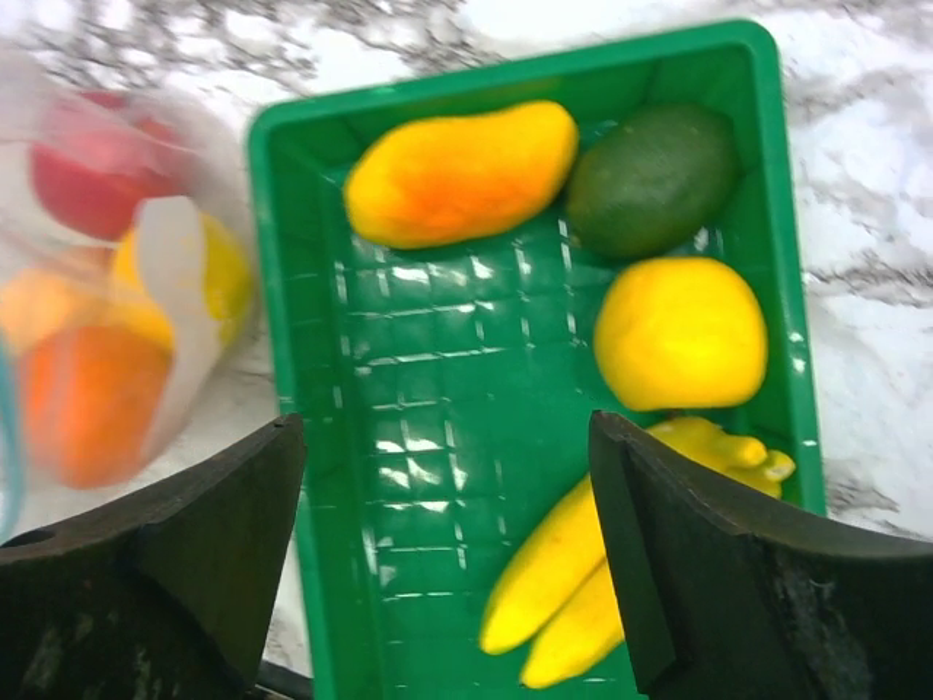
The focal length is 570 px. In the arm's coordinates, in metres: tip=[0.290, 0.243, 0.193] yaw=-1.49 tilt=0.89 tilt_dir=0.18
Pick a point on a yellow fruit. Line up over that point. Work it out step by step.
Yellow fruit: at (681, 334)
Where the gripper would land: (504, 392)
Offset right in the picture: about 0.080 m
Offset up in the picture: about 0.028 m
Picture right, in the arm's axes = (cos(yaw), sin(yaw)) = (cos(-1.49), sin(-1.49)) = (0.081, -0.997)
Picture up, in the arm's axes = (-sin(yaw), cos(yaw)) = (0.997, 0.081)
Move = offset right * picture right + offset up * picture up = 0.080 * (0.081, -0.997) + 0.028 * (0.997, 0.081) = (0.034, -0.077) m
Target = tip + move = (0.290, 0.243) + (0.034, -0.077) = (0.324, 0.166) m
Length of the move = sqrt(0.034^2 + (-0.077)^2) = 0.084 m
Lined up before the move (within 0.02 m)? 0.084 >= 0.02, so no
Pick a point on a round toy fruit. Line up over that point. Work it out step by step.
Round toy fruit: at (228, 277)
Where the gripper would land: (504, 392)
Offset right in the picture: about -0.135 m
Offset up in the picture: about 0.063 m
Picture right, in the arm's axes = (cos(yaw), sin(yaw)) = (cos(-1.49), sin(-1.49)) = (0.081, -0.997)
Picture up, in the arm's axes = (-sin(yaw), cos(yaw)) = (0.997, 0.081)
Move = offset right * picture right + offset up * picture up = -0.135 * (0.081, -0.997) + 0.063 * (0.997, 0.081) = (0.052, 0.140) m
Target = tip + move = (0.290, 0.243) + (0.052, 0.140) = (0.342, 0.383) m
Length of the move = sqrt(0.052^2 + 0.140^2) = 0.149 m
Lined up before the move (within 0.02 m)? 0.149 >= 0.02, so no
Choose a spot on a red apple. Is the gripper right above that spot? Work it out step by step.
Red apple: at (102, 159)
Where the gripper would land: (504, 392)
Offset right in the picture: about -0.204 m
Offset up in the picture: about 0.128 m
Picture right, in the arm's axes = (cos(yaw), sin(yaw)) = (cos(-1.49), sin(-1.49)) = (0.081, -0.997)
Picture up, in the arm's axes = (-sin(yaw), cos(yaw)) = (0.997, 0.081)
Move = offset right * picture right + offset up * picture up = -0.204 * (0.081, -0.997) + 0.128 * (0.997, 0.081) = (0.111, 0.214) m
Target = tip + move = (0.290, 0.243) + (0.111, 0.214) = (0.401, 0.457) m
Length of the move = sqrt(0.111^2 + 0.214^2) = 0.241 m
Lined up (within 0.02 m)? 0.241 >= 0.02, so no
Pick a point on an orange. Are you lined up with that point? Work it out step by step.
Orange: at (92, 382)
Where the gripper would land: (504, 392)
Offset right in the picture: about -0.170 m
Offset up in the picture: about 0.012 m
Picture right, in the arm's axes = (cos(yaw), sin(yaw)) = (cos(-1.49), sin(-1.49)) = (0.081, -0.997)
Picture up, in the arm's axes = (-sin(yaw), cos(yaw)) = (0.997, 0.081)
Move = offset right * picture right + offset up * picture up = -0.170 * (0.081, -0.997) + 0.012 * (0.997, 0.081) = (-0.002, 0.170) m
Target = tip + move = (0.290, 0.243) + (-0.002, 0.170) = (0.288, 0.413) m
Length of the move = sqrt((-0.002)^2 + 0.170^2) = 0.170 m
Lined up (within 0.02 m)? 0.170 >= 0.02, so no
